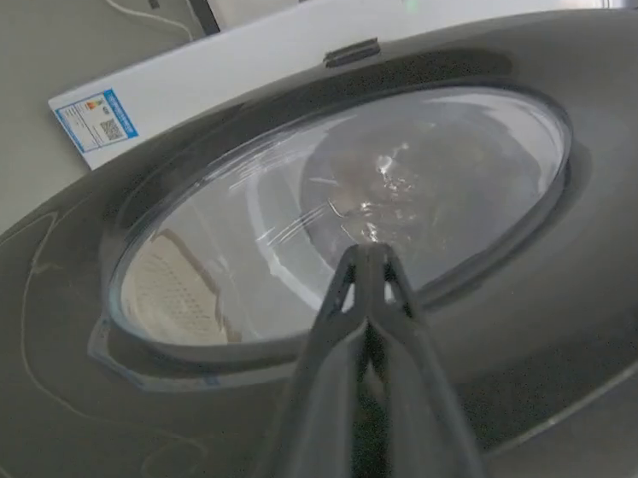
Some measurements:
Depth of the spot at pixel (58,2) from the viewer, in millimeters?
around 671 millimeters
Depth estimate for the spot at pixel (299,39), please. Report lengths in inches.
around 23.6 inches
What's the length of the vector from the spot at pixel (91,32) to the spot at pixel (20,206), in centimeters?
around 32.4 centimeters
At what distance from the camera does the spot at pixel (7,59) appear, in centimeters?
around 59.4 centimeters
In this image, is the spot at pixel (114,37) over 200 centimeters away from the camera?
no
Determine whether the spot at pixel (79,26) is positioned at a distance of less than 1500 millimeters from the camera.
yes
